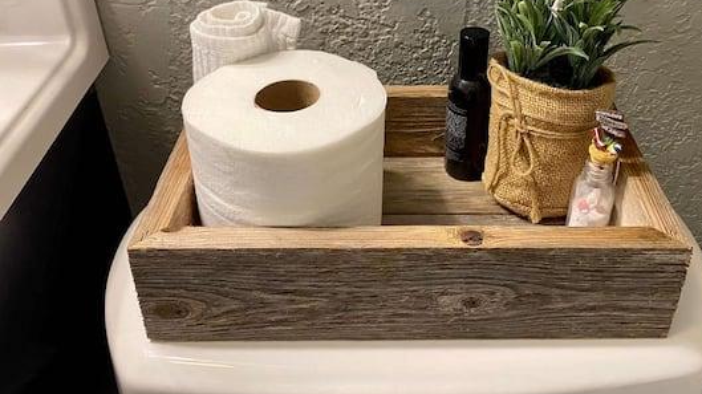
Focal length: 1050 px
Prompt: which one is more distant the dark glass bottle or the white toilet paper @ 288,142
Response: The dark glass bottle

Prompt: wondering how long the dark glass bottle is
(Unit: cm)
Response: 11.3 centimetres

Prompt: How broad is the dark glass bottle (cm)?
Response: 3.0 centimetres

